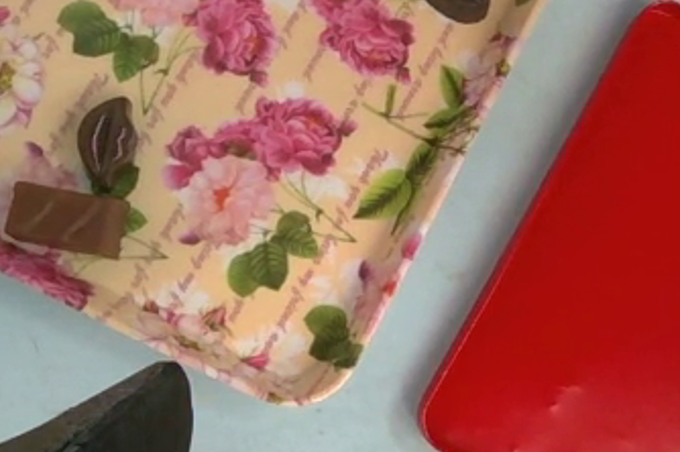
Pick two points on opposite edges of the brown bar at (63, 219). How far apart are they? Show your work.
Physical size ~ 3.7 cm
Edge pixels: (11, 210), (125, 230)
Size in pixels = sqrt((125 - 11)**2 + (230 - 210)**2) = 116 px
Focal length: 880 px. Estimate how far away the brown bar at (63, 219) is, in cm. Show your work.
Depth = focal length * physical size / size in pixels = 880 * 3.7 / 116 = 28.1 cm
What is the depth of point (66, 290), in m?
0.294
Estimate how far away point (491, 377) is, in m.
0.330
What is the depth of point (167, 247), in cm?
31.1
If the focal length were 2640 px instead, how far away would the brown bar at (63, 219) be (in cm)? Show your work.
Depth = focal length * physical size / size in pixels = 2640 * 3.7 / 116 = 84.2 cm
